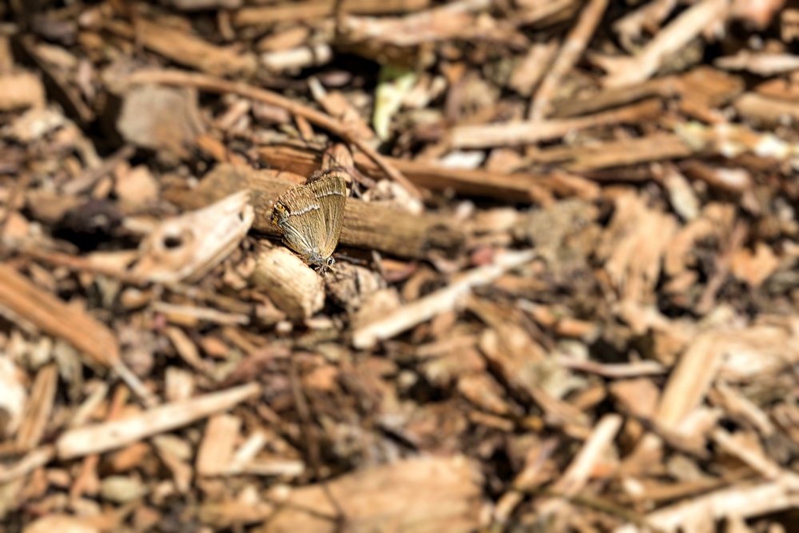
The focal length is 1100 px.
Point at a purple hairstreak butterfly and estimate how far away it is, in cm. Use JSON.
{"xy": [313, 217], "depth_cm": 19.3}
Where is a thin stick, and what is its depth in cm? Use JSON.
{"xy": [272, 101], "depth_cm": 24.9}
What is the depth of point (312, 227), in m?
0.19
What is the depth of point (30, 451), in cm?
37.2
